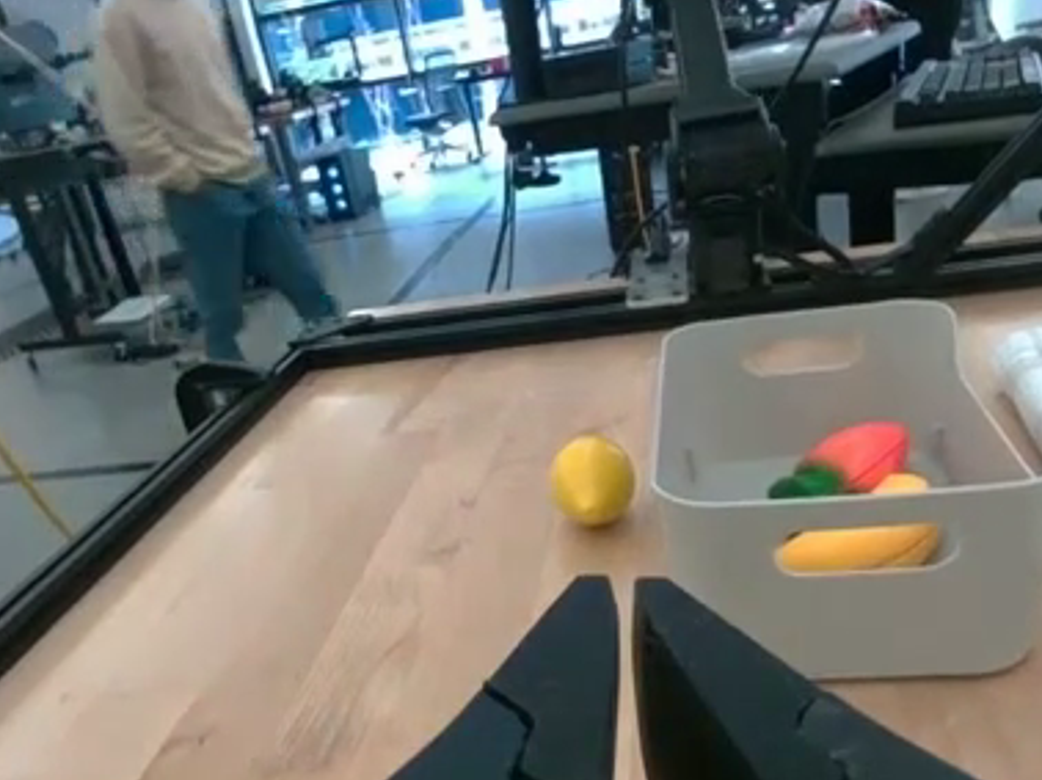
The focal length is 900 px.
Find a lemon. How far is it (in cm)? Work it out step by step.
Pixel: (591, 464)
Edge pixels: (594, 436), (594, 525)
Apparent size = 525 - 436 = 89 px
Physical size ≈ 4.5 cm
Distance from the camera = focal length × physical size / apparent size = 900 × 4.5 / 89 = 45.5 cm
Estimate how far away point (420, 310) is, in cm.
82.2
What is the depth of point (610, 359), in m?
0.676
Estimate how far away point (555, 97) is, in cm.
116.6
